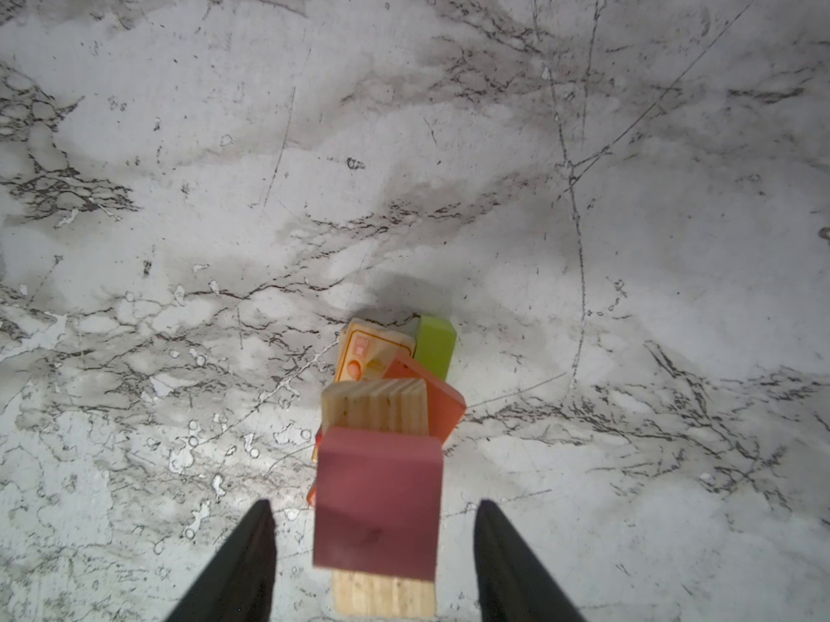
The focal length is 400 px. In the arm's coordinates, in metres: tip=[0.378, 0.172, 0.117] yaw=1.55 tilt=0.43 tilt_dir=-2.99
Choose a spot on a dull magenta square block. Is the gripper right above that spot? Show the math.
Dull magenta square block: at (380, 479)
Going straight down, the gripper lands at: (374, 519)
Gap right in the picture ≈ 0.002 m
Gap up in the picture ≈ 0.009 m
Picture right, in the arm's axes = (cos(yaw), sin(yaw)) = (cos(1.55), sin(1.55)) = (0.021, 1.000)
Picture up, in the arm's axes = (-sin(yaw), cos(yaw)) = (-1.000, 0.021)
Move = gap right * picture right + gap up * picture up = 0.002 * (0.021, 1.000) + 0.009 * (-1.000, 0.021) = (-0.009, 0.002) m
New position = tip + move = (0.378, 0.172) + (-0.009, 0.002) = (0.369, 0.174) m
Length of the move = sqrt((-0.009)^2 + 0.002^2) = 0.009 m
Lined up (within 0.02 m)? 0.009 < 0.02, so yes
